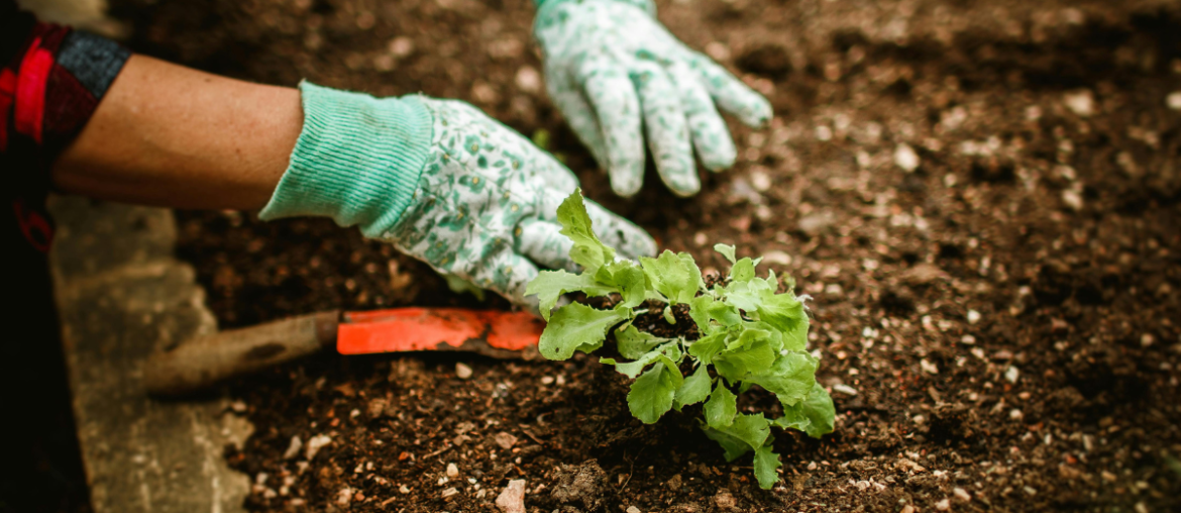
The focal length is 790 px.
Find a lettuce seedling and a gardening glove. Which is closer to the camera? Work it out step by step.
Lettuce seedling: at (708, 361), depth ≈ 41.0 cm
Gardening glove: at (439, 188), depth ≈ 48.2 cm
Compare the depths: 41.0 < 48.2
Closer: lettuce seedling
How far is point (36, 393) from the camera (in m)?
0.620
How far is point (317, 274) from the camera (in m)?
0.576
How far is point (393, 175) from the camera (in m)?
0.472
